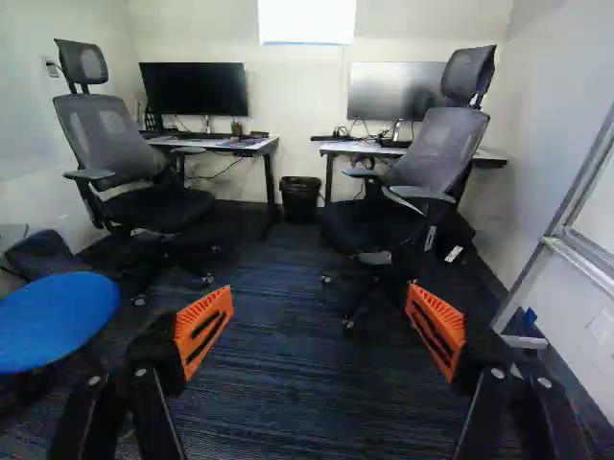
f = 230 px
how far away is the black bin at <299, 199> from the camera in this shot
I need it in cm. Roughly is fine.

Estimated at 208cm.

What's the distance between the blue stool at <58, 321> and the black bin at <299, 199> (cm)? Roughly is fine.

Estimated: 171cm.

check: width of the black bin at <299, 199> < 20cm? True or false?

false

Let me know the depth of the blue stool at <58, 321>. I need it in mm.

That's 556mm.

